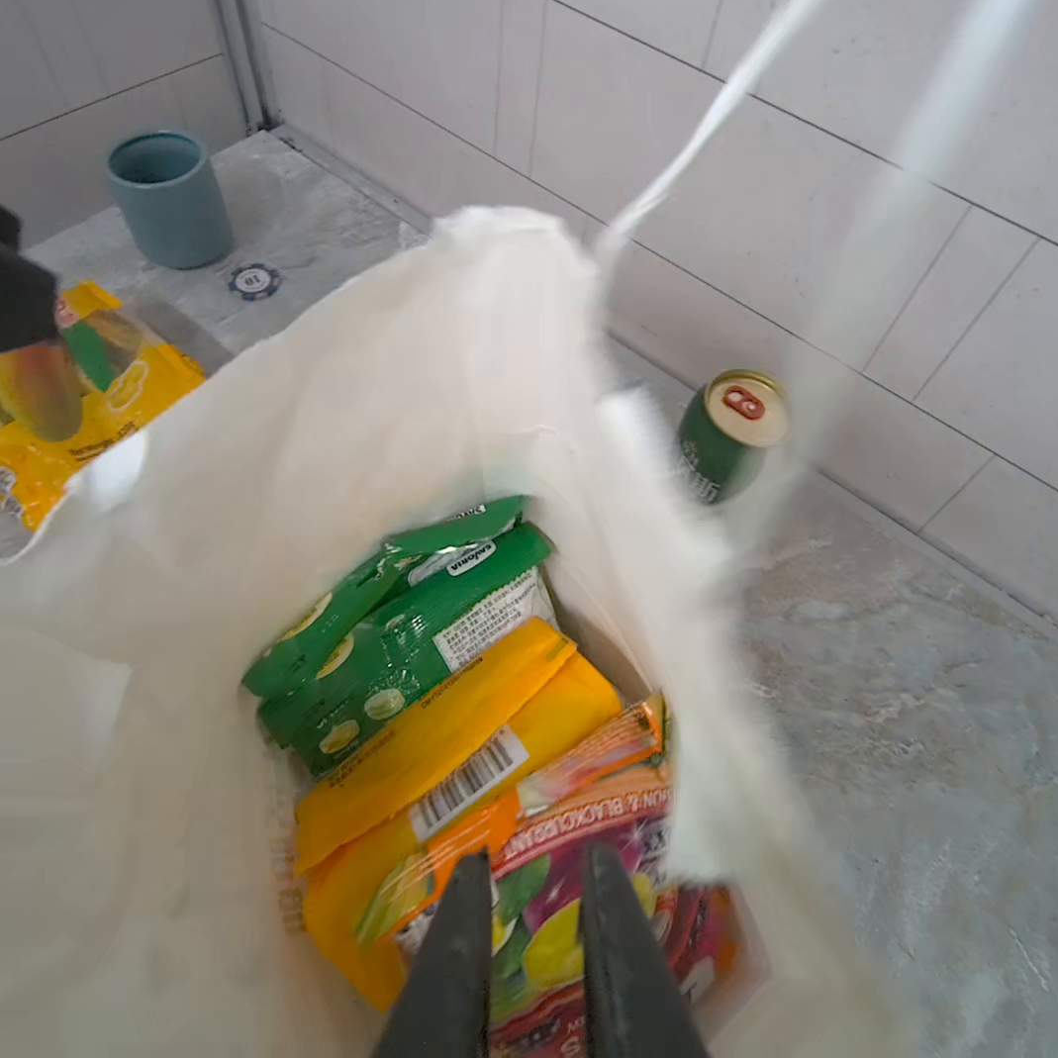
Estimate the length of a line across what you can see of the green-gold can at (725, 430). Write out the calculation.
True size ≈ 4.9 cm
Edges: (690, 401), (760, 458)
Size in the image = √((760 - 690)² + (458 - 401)²) = 90 px
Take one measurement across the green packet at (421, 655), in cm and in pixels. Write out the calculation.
True size ≈ 3.9 cm
Edges: (389, 604), (439, 683)
Size in the image = √((439 - 389)² + (683 - 604)²) = 93 px
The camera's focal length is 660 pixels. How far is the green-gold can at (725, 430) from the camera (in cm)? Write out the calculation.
Depth = focal length · true size / size in the image = 660 · 4.9 / 90 = 35.9 cm
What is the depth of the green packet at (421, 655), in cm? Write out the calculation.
Depth = focal length · true size / size in the image = 660 · 3.9 / 93 = 27.7 cm
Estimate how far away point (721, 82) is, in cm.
40.5
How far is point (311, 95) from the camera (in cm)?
65.0
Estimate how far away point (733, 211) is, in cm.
44.9
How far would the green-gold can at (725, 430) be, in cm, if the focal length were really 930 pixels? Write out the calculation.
Depth = focal length · true size / size in the image = 930 · 4.9 / 90 = 50.6 cm
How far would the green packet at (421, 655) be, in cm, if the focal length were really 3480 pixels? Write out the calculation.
Depth = focal length · true size / size in the image = 3480 · 3.9 / 93 = 145.9 cm
